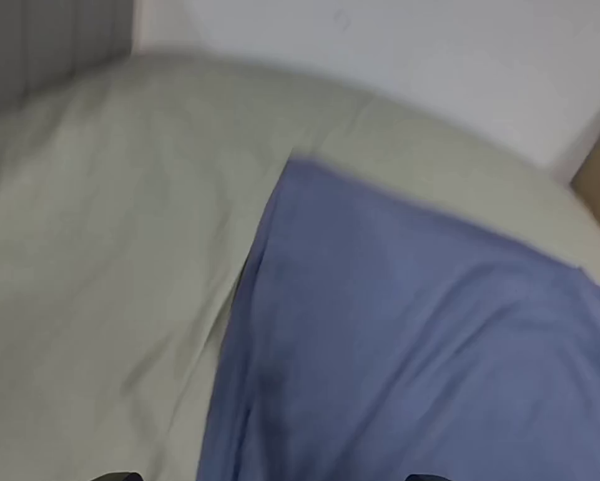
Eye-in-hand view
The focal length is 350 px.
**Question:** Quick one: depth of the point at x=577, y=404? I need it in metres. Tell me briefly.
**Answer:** The camera sees the point at x=577, y=404 at a depth of 0.269 metres.

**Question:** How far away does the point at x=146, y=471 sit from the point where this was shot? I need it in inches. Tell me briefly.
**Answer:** The distance from the camera to the point at x=146, y=471 is 5.9 inches.

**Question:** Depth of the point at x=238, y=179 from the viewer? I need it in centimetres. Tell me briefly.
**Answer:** Seen from the camera, the point at x=238, y=179 lies at a depth of 37.2 centimetres.

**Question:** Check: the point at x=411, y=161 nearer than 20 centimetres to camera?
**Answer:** No.

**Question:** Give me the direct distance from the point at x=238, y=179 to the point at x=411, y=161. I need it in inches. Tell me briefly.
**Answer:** The distance separating the point at x=238, y=179 and the point at x=411, y=161 is roughly 12.0 inches.

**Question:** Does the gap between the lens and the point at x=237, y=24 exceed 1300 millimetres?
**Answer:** No.

